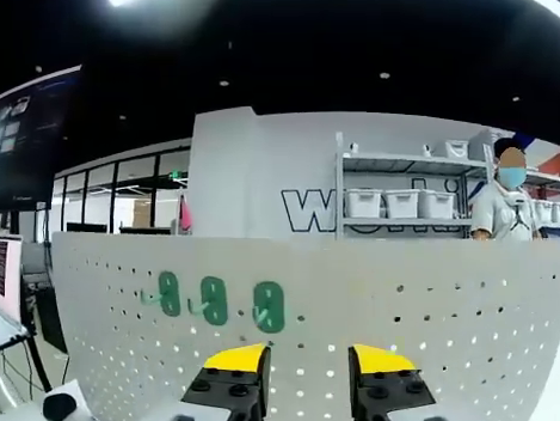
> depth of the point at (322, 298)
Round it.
Roughly 0.2 m
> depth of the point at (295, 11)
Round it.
Roughly 1.6 m
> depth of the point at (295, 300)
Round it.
Roughly 0.2 m
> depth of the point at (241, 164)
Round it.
Roughly 2.8 m
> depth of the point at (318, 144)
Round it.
Roughly 2.8 m
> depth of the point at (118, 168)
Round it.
Roughly 4.0 m
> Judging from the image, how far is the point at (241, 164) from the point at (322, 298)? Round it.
Roughly 2.8 m
